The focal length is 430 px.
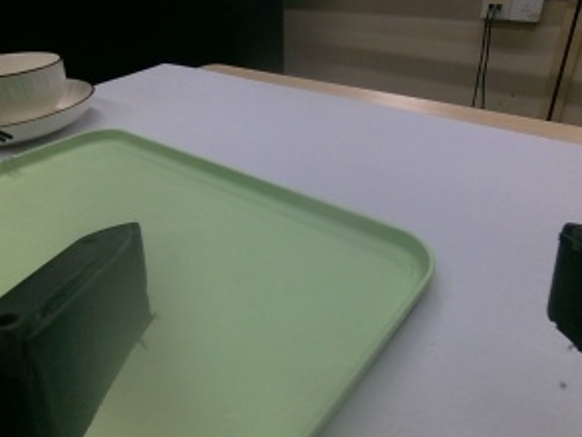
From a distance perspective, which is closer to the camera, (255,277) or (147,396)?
(147,396)

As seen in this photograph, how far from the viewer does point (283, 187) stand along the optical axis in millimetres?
324

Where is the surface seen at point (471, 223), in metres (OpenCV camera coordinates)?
(0.125, 0.003, 0.294)

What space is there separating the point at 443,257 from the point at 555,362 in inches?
3.41

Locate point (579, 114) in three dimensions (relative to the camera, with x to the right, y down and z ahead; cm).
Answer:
(94.8, -34.4, 136.6)

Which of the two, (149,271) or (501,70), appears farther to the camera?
(501,70)

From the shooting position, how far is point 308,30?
6.067 ft

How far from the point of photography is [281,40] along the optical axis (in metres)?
1.526

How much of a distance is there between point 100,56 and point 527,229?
981mm

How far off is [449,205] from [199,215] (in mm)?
184

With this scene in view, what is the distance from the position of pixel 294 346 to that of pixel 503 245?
152mm

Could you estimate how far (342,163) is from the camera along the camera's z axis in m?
0.379

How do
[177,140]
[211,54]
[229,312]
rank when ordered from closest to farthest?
1. [229,312]
2. [177,140]
3. [211,54]

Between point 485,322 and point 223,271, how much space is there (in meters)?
0.151

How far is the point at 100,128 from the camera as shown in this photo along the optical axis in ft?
1.589

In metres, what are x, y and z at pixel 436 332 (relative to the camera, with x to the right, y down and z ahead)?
(0.074, 0.058, 0.219)

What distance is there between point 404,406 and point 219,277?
0.417ft

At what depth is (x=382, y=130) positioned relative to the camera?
0.435 meters

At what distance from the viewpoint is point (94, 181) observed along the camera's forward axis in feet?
1.219

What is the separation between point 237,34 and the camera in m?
1.318

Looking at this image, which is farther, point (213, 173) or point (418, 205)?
point (213, 173)

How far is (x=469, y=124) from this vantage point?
43.6cm

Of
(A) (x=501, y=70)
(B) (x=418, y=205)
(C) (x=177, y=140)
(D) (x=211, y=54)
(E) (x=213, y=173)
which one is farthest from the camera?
(A) (x=501, y=70)
